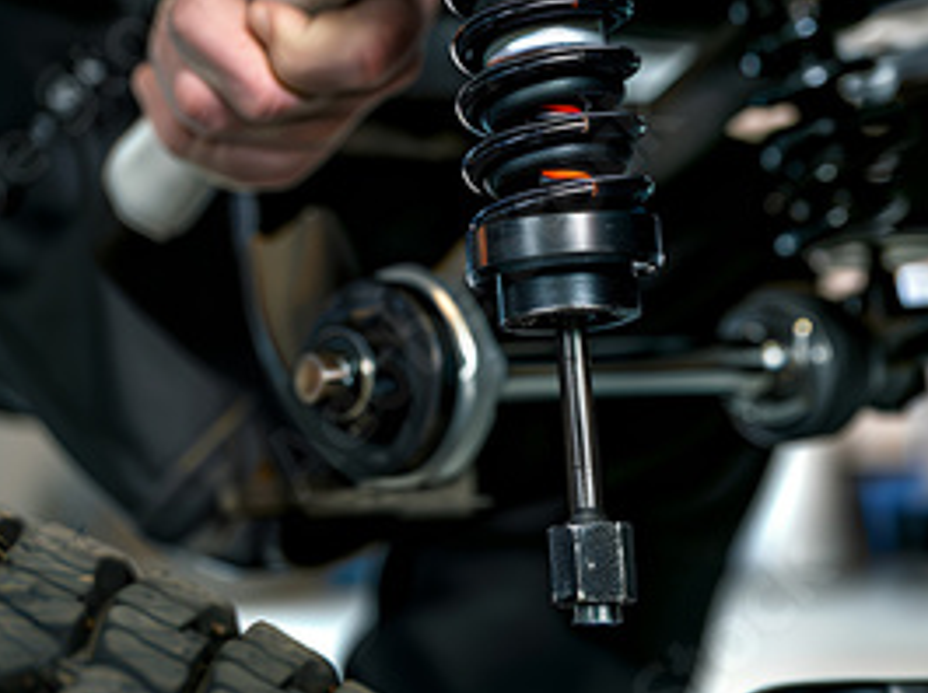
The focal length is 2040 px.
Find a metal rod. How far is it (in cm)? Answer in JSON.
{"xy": [579, 421], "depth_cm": 73.4}
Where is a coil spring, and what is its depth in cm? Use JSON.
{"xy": [537, 15], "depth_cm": 74.6}
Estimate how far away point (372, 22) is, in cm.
92.9
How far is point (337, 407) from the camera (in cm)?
100.7
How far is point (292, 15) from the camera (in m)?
0.91
